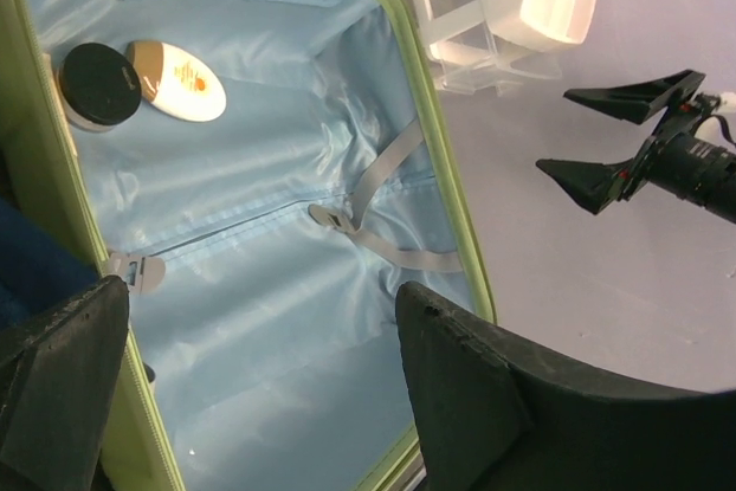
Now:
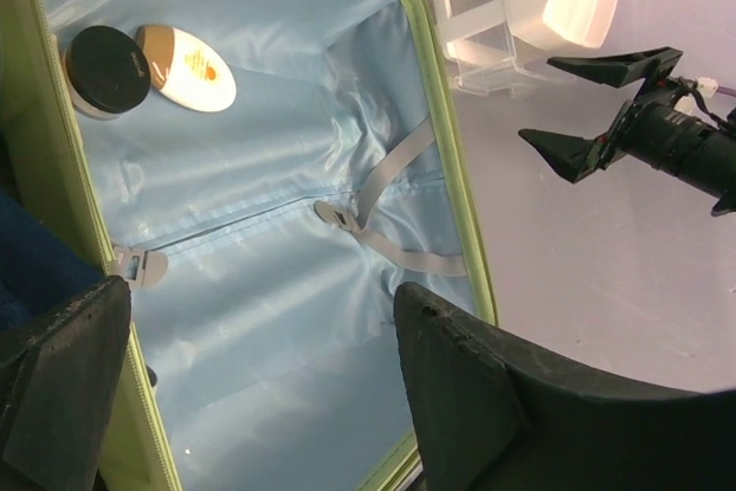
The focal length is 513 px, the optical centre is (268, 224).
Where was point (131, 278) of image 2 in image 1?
[130, 283]
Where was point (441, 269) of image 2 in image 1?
[438, 266]
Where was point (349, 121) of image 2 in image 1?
[339, 125]
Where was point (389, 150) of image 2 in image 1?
[380, 152]
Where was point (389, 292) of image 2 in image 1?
[388, 292]
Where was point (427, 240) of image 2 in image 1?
[422, 238]
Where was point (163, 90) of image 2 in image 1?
[155, 102]
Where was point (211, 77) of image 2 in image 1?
[200, 88]
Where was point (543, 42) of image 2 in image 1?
[523, 39]
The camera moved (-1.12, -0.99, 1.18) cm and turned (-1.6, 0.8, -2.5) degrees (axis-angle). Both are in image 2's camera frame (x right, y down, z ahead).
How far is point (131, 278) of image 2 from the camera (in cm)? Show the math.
Same point in image 1: (130, 283)
Lens distortion: small
Corrected for the turn = (130, 283) rotated by (1.6, -0.8, 2.5) degrees = (121, 263)
Shift in y = 263 - 278 = -15 px
Pixels from centre = 263 - 224 = 39 px
Depth = (focal length * move down - pixels from centre * move ahead) / shift = (513 * (-0.99) - 39 * 1.18) / (-15) = (-507.87 - 46.02) / (-15) = -553.89 / (-15) = 36.9 cm
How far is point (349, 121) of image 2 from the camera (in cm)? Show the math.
Same point in image 1: (339, 125)
Lens distortion: small
Corrected for the turn = (339, 125) rotated by (1.6, -0.8, 2.5) degrees = (337, 113)
Shift in x = 337 - 349 = -12 px
Pixels from centre = 337 - 268 = 69 px
Depth = (focal length * move right - pixels from centre * move ahead) / shift = (513 * (-1.12) - 69 * 1.18) / (-12) = (-574.56 - 81.42) / (-12) = -655.98 / (-12) = 54.7 cm
